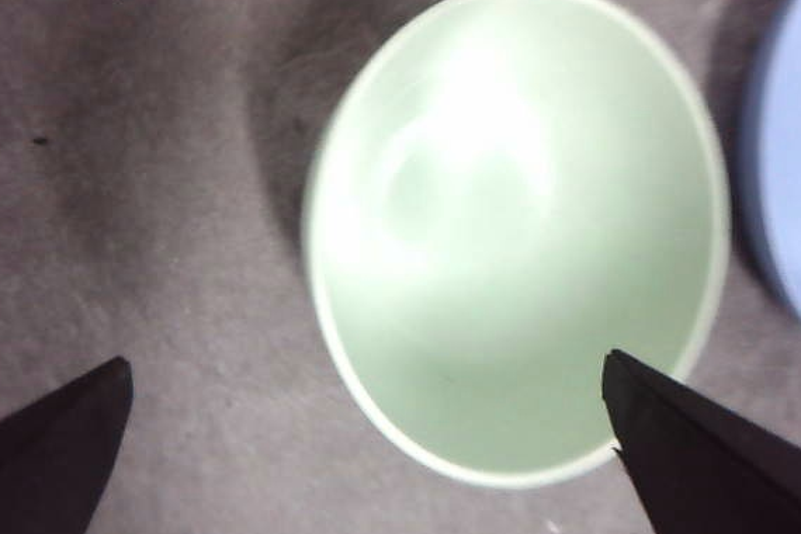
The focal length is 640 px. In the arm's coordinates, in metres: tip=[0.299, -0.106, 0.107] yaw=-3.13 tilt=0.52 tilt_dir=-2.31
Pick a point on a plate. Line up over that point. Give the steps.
Plate: at (782, 176)
Going straight down, the gripper lands at: (322, 341)
Error right in the image ≈ 0.220 m
Error up in the image ≈ 0.048 m
Image right, in the arm's axes = (cos(yaw), sin(yaw)) = (cos(-3.13), sin(-3.13)) = (-1.000, -0.012)
Image up, in the arm's axes = (-sin(yaw), cos(yaw)) = (0.012, -1.000)
Move = error right × image right + error up × image up = 0.220 × (-1.000, -0.012) + 0.048 × (0.012, -1.000) = (-0.219, -0.051) m
Target = tip + move = (0.299, -0.106) + (-0.219, -0.051) = (0.080, -0.157) m
Length of the move = √((-0.219)² + (-0.051)²) = 0.225 m
Lined up to begin with (within 0.02 m)? 0.225 ≥ 0.02, so no
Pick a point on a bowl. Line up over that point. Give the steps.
Bowl: at (515, 233)
Going straight down, the gripper lands at: (322, 341)
Error right in the image ≈ 0.085 m
Error up in the image ≈ 0.025 m
Image right, in the arm's axes = (cos(yaw), sin(yaw)) = (cos(-3.13), sin(-3.13)) = (-1.000, -0.012)
Image up, in the arm's axes = (-sin(yaw), cos(yaw)) = (0.012, -1.000)
Move = error right × image right + error up × image up = 0.085 × (-1.000, -0.012) + 0.025 × (0.012, -1.000) = (-0.085, -0.026) m
Target = tip + move = (0.299, -0.106) + (-0.085, -0.026) = (0.214, -0.132) m
Length of the move = √((-0.085)² + (-0.026)²) = 0.089 m
Lined up to begin with (within 0.02 m)? 0.089 ≥ 0.02, so no
